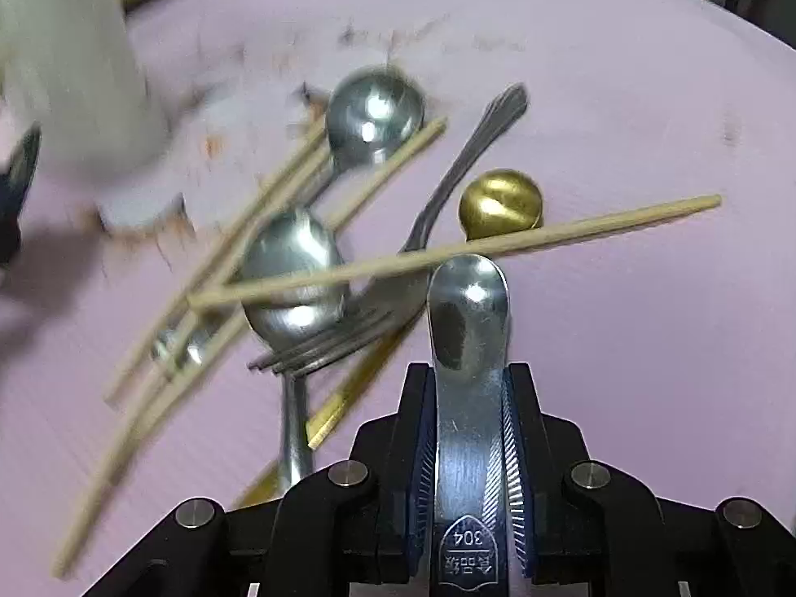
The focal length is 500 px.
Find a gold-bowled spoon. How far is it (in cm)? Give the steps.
Position in the image: (500, 203)
Opposite edges: (458, 210), (542, 194)
Apparent span = √((542 − 458)² + (210 − 194)²) = 86 px
Real span ≈ 2.9 cm
Distance = focal length × real span / apparent span = 500 × 2.9 / 86 = 16.9 cm
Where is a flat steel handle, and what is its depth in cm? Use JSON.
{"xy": [471, 488], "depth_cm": 10.5}
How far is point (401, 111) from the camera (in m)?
0.203
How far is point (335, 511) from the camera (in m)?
0.068
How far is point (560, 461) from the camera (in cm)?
8.6
